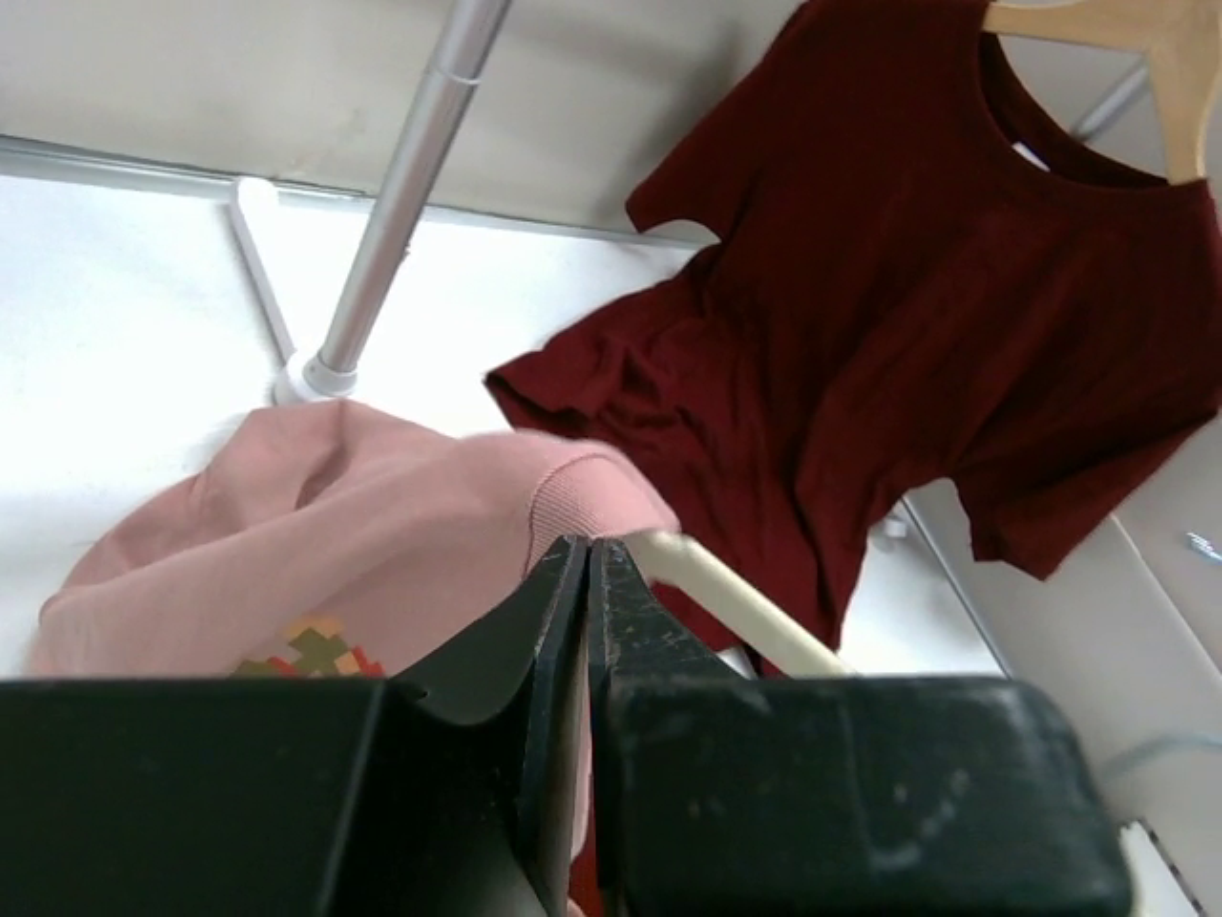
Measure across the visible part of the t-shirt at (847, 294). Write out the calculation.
True size ~ 49.2 cm
Edges: (675, 149), (1108, 513)
Size in the image = sqrt((1108 - 675)**2 + (513 - 149)**2) = 566 px
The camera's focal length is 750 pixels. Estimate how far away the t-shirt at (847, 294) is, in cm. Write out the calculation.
Depth = focal length * true size / size in the image = 750 * 49.2 / 566 = 65.2 cm
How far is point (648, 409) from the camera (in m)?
0.636
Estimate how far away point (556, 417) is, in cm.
59.7
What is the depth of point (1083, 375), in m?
0.587
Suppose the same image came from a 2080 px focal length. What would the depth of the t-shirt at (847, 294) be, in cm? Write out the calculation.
Depth = focal length * true size / size in the image = 2080 * 49.2 / 566 = 180.8 cm
